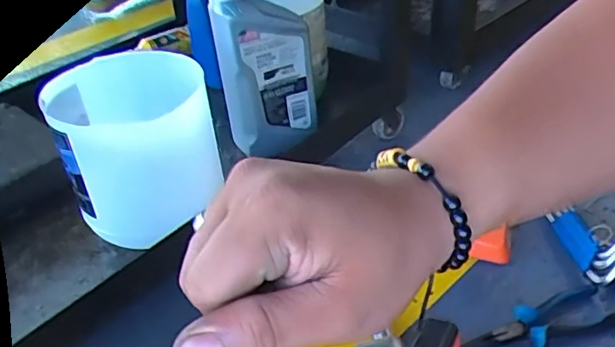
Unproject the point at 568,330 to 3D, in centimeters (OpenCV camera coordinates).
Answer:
(25.8, 15.5, 56.8)

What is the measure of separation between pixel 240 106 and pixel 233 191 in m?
0.465

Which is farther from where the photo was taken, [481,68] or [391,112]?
[481,68]

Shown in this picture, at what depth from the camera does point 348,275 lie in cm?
20.9

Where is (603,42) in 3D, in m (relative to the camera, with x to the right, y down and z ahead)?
(0.153, -0.068, 0.296)

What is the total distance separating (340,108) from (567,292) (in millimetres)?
355

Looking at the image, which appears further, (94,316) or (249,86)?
(249,86)

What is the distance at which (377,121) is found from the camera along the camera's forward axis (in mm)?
827

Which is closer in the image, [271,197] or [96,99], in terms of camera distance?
[271,197]

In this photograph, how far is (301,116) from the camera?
0.727 m

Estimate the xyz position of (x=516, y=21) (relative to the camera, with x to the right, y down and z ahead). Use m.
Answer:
(0.365, -0.264, 1.001)

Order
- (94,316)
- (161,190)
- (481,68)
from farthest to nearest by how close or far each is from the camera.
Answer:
(481,68) → (161,190) → (94,316)

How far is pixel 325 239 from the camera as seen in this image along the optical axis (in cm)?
21.0

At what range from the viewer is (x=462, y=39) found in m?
0.916

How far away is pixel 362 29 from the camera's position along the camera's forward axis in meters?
1.039

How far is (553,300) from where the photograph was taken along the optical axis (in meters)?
0.591

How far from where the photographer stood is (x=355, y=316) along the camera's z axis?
0.210m

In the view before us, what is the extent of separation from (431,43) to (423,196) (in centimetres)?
69.6

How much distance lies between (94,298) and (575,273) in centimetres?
49.3

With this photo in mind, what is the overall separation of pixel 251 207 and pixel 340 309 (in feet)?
0.161

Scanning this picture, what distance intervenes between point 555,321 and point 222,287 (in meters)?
0.471

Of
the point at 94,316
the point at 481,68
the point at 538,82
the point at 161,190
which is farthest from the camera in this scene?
the point at 481,68

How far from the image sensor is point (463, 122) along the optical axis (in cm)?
27.8
